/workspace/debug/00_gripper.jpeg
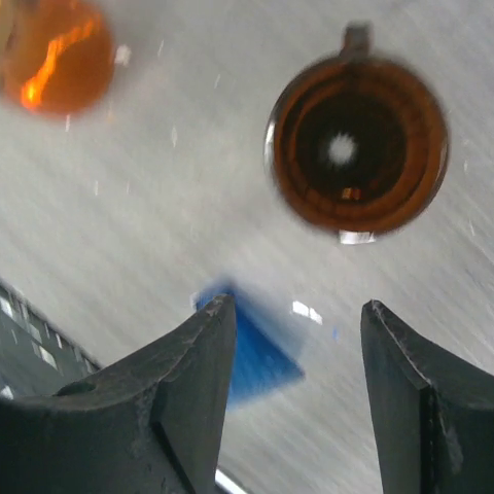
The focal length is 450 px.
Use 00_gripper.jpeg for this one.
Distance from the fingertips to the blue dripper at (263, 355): 18.7 cm.
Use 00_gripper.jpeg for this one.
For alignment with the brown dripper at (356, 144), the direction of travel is right.
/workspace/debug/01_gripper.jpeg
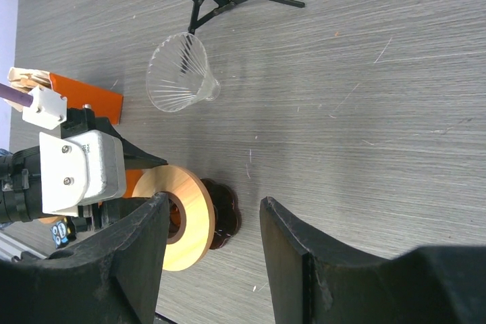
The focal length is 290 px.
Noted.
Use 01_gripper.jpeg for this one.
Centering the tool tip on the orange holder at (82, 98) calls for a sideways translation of 21.1 cm to the left.
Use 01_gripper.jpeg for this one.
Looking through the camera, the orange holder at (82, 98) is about 45.6 cm away.
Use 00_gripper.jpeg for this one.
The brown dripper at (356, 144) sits 33.0 cm from the camera.
